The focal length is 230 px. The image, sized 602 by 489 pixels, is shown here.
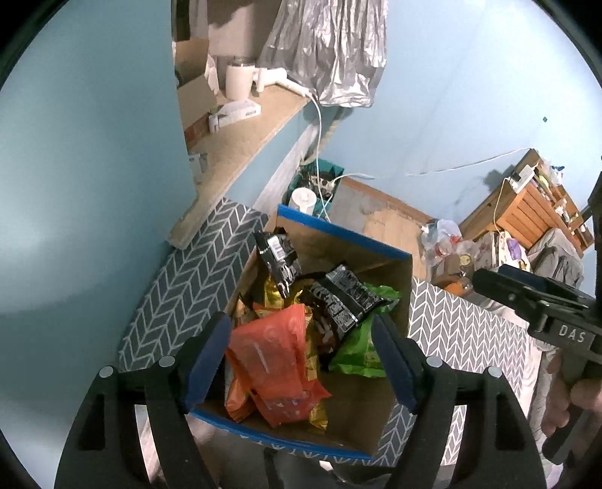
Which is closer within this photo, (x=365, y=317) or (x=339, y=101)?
(x=365, y=317)

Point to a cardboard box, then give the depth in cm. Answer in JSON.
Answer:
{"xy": [338, 231], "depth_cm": 33.2}

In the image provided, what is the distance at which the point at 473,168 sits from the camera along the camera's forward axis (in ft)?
3.285

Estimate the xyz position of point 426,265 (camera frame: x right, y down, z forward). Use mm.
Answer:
(807, 77, 1313)

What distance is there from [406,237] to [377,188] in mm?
380

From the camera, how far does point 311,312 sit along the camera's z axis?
0.308 meters

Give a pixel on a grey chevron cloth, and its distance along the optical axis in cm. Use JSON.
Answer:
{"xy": [187, 285], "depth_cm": 35.9}

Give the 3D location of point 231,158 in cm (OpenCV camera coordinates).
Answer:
(-15.0, -21.0, 46.5)

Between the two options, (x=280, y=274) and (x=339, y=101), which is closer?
(x=280, y=274)

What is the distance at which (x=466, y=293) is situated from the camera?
3.387 feet

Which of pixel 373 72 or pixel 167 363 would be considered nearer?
pixel 167 363

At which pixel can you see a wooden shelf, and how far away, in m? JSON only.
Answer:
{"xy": [233, 143], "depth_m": 0.491}

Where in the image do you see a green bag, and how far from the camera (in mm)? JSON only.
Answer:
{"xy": [358, 353], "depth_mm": 273}

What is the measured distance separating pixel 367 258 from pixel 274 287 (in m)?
0.157

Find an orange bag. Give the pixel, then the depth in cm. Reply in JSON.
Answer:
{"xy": [271, 357], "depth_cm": 22.1}

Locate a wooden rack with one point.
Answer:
[534, 211]

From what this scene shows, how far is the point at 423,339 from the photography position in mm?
379

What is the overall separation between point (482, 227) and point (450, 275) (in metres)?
0.405

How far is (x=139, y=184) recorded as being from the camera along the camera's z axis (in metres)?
0.237

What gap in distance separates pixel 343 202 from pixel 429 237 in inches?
24.87

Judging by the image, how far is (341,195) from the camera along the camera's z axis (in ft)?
4.766

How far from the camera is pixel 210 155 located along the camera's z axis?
0.460m

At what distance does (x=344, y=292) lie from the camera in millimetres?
290
